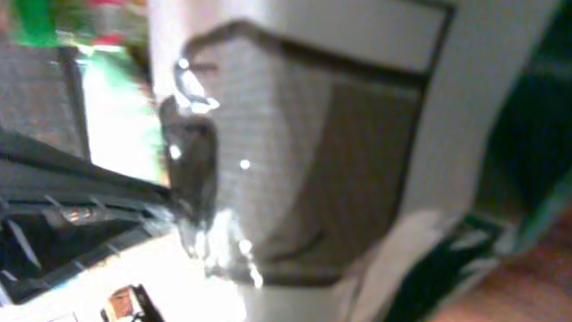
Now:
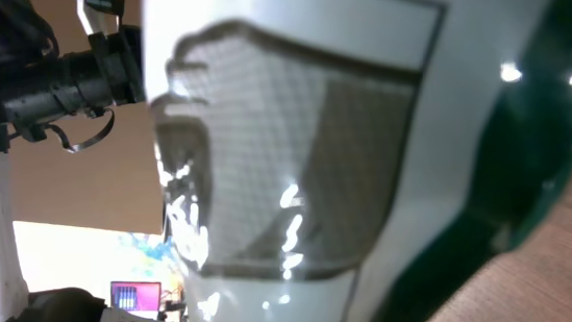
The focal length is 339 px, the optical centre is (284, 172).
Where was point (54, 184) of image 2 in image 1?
out of view
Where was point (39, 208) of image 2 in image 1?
out of view
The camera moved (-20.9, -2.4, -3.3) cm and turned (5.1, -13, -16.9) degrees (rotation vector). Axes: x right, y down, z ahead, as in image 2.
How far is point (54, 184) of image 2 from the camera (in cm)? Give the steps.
Same point in image 1: out of view, so can't triangulate
Estimated depth ≈ 92.9 cm
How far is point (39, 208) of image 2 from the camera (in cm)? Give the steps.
Same point in image 1: out of view, so can't triangulate
Estimated depth ≈ 93.3 cm
